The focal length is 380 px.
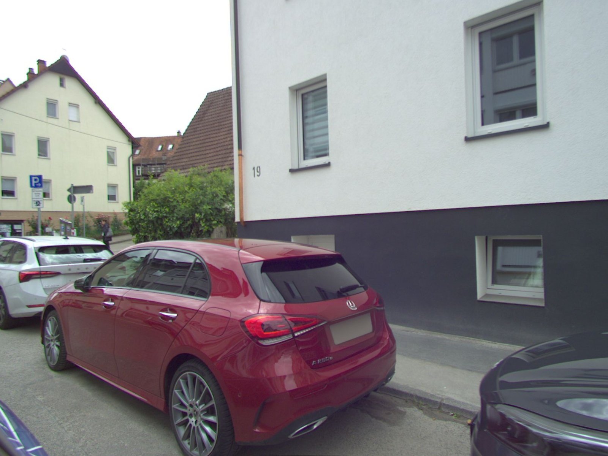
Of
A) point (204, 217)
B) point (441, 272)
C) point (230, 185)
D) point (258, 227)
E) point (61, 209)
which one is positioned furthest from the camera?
point (61, 209)

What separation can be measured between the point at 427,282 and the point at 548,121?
230 cm

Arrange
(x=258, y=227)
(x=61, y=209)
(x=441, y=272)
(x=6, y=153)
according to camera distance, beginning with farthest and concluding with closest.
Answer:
(x=61, y=209) → (x=6, y=153) → (x=258, y=227) → (x=441, y=272)

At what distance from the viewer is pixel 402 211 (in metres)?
5.23

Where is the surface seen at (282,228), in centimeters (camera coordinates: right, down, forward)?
(-38, 1, 677)

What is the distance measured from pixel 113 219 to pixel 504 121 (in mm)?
32692

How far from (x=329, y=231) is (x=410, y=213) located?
1.40 meters

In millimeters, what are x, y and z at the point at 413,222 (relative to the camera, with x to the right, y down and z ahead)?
(1507, -68, 5202)

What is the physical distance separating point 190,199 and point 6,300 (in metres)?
4.08

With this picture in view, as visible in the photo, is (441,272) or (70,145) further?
(70,145)

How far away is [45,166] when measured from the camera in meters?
28.1

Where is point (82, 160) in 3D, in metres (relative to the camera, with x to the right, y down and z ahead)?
(-17.54, -5.20, 30.04)

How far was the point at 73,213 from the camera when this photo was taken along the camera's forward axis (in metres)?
29.4

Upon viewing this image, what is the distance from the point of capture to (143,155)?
52.8 m

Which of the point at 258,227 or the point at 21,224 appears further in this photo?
the point at 21,224

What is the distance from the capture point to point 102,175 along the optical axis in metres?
31.1

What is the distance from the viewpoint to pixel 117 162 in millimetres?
32155

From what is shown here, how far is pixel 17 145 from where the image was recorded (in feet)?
88.1

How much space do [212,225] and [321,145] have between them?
3.19 metres

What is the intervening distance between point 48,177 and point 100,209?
4.30 metres

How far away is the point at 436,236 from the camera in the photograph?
16.2 ft

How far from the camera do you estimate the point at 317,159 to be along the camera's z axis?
21.2ft

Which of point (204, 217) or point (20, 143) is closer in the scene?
point (204, 217)
